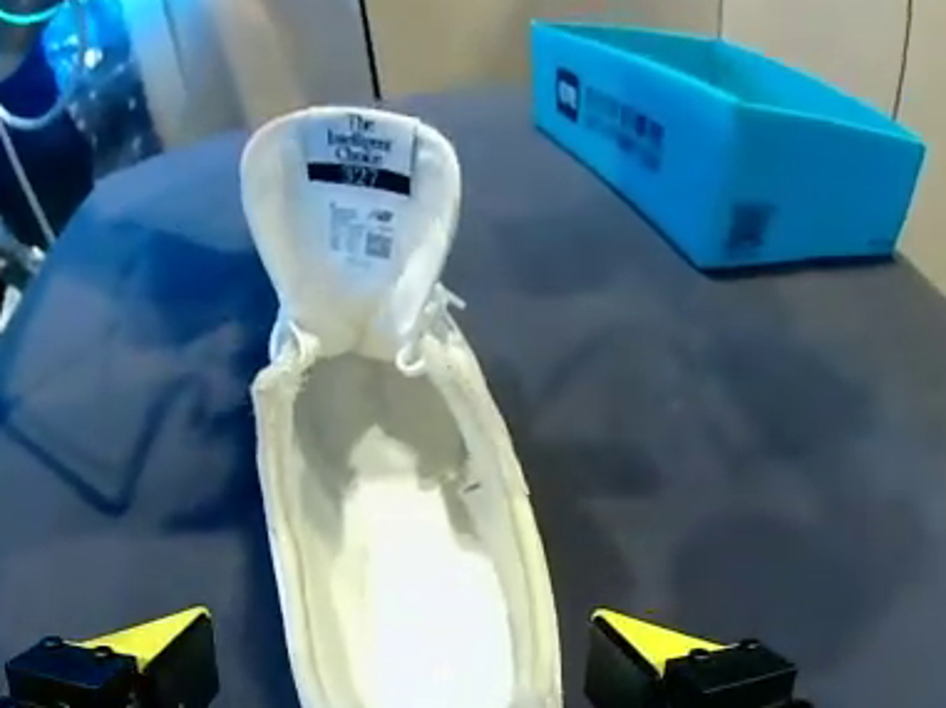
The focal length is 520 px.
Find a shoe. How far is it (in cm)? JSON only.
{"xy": [403, 537], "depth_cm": 22.0}
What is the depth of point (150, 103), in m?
1.532
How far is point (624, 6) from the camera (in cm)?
134.7
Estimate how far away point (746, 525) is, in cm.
21.6
